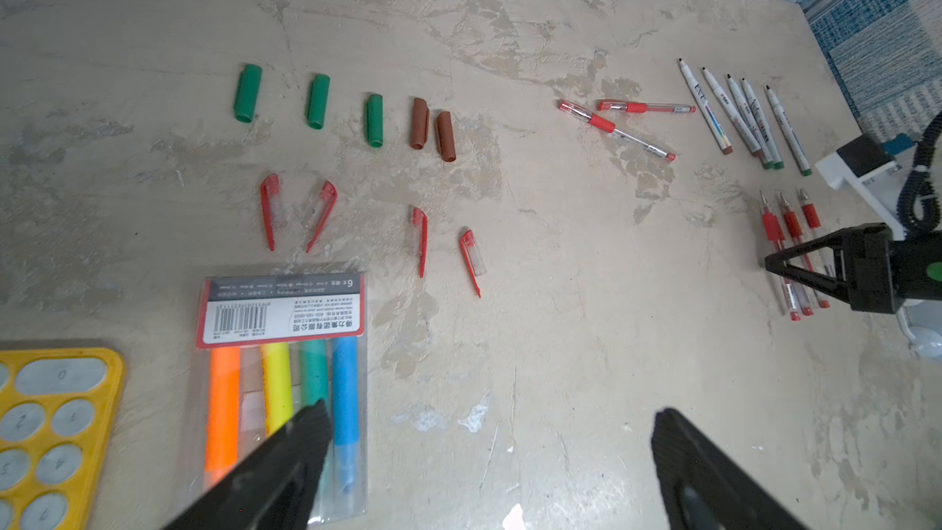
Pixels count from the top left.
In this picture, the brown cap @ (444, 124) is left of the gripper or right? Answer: Left.
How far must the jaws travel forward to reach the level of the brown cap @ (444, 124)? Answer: 25.3 cm.
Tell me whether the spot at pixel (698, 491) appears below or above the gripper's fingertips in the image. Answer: Below.
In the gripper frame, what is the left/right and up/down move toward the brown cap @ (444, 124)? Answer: 4.2 cm left / 2.3 cm up.
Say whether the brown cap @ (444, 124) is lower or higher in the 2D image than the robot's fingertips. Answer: Higher.
